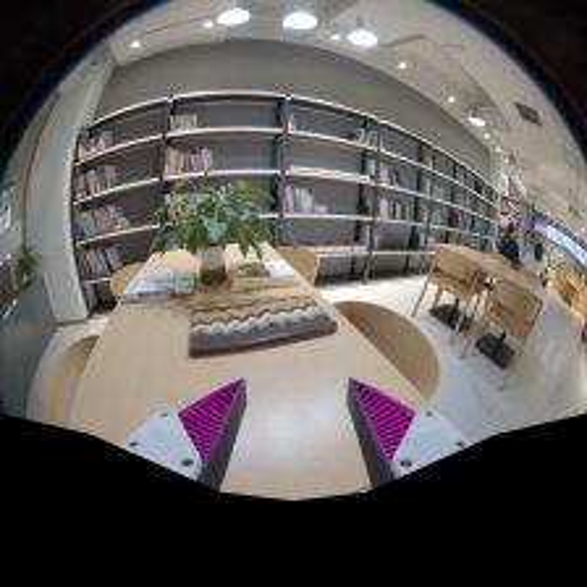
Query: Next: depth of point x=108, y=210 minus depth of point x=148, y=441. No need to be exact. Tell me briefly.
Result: About 141cm.
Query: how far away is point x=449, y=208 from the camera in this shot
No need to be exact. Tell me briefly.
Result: Estimated at 304cm.
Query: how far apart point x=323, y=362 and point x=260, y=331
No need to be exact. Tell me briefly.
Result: ~16cm
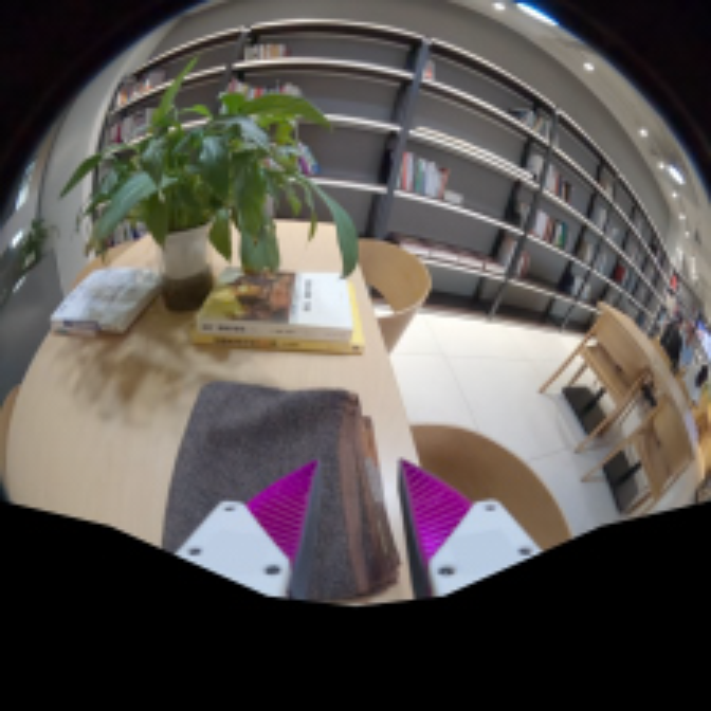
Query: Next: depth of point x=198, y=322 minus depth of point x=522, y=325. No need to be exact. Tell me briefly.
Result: About -191cm.
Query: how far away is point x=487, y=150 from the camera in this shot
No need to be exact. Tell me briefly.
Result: Estimated at 142cm.
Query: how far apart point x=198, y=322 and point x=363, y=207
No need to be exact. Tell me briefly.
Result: ~171cm
